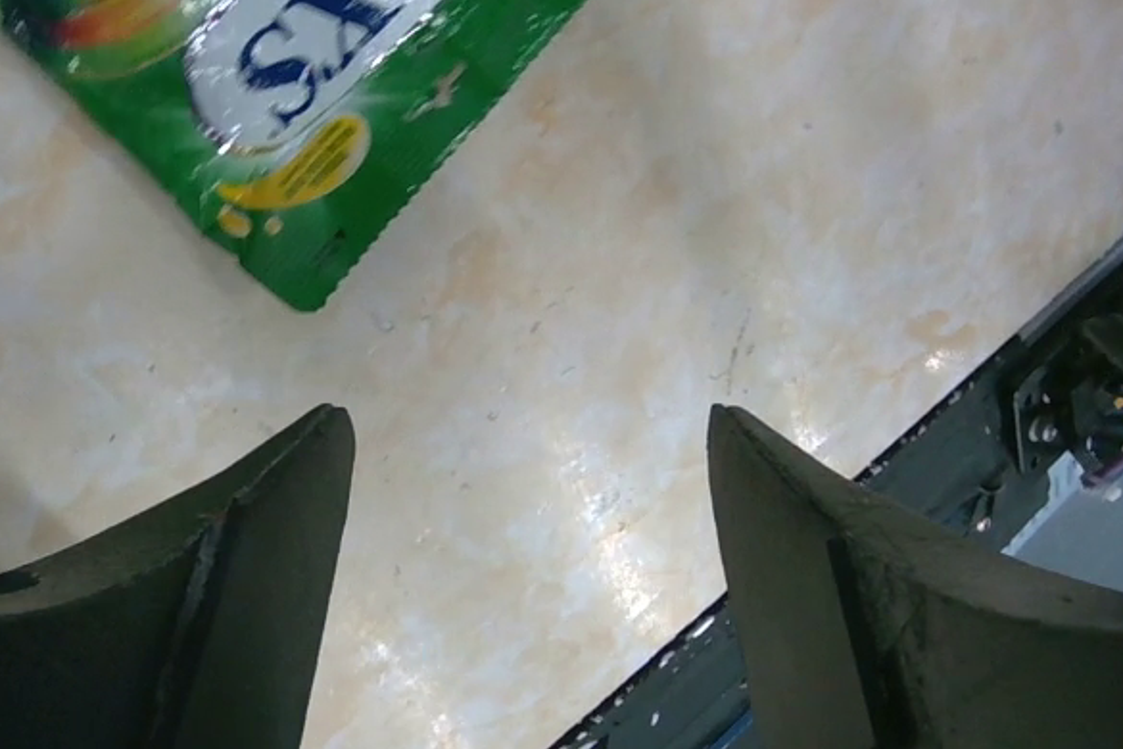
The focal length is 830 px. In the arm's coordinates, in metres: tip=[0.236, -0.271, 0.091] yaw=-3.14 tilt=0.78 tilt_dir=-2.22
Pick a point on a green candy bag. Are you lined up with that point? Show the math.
Green candy bag: pixel (285, 4)
Spot straight below the gripper: (370, 310)
Offset right in the picture ≈ -0.023 m
Offset up in the picture ≈ 0.072 m
Picture right, in the arm's axes = (cos(yaw), sin(yaw)) = (cos(-3.14), sin(-3.14)) = (-1.000, -0.002)
Picture up, in the arm's axes = (-sin(yaw), cos(yaw)) = (0.002, -1.000)
Move = offset right · picture right + offset up · picture up = -0.023 · (-1.000, -0.002) + 0.072 · (0.002, -1.000) = (0.023, -0.072) m
New position = tip + move = (0.236, -0.271) + (0.023, -0.072) = (0.259, -0.343) m
Distance to move = √(0.023² + (-0.072)²) = 0.076 m
Lined up (within 0.02 m)? 0.076 ≥ 0.02, so no
